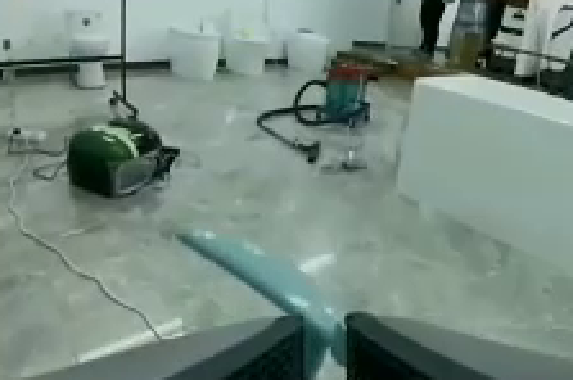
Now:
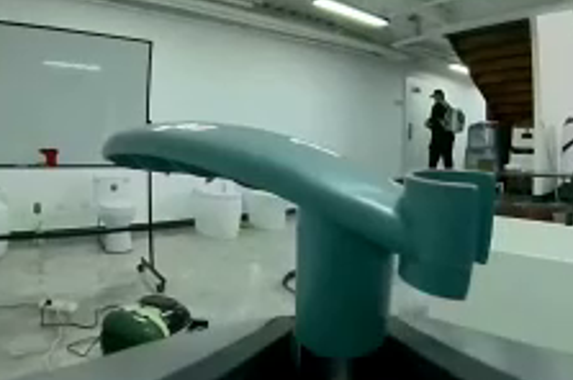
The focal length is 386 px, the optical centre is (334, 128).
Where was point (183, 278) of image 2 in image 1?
[156, 110]
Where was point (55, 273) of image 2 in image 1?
[25, 107]
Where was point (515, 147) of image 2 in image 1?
[504, 26]
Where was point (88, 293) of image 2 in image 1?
[58, 124]
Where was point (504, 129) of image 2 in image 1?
[497, 6]
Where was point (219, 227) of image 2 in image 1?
[195, 69]
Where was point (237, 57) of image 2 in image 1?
out of view
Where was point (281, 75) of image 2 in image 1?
out of view
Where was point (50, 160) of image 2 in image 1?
out of view
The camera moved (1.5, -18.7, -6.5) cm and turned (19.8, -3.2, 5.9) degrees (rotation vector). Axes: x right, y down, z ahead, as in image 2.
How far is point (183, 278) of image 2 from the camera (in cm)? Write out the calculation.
Match in image 1: (156, 110)
Lens distortion: too large to triangulate
Depth by eye: about 272.6 cm
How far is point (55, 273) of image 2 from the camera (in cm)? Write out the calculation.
Match in image 1: (25, 107)
Lens distortion: too large to triangulate
Depth by eye: about 251.9 cm
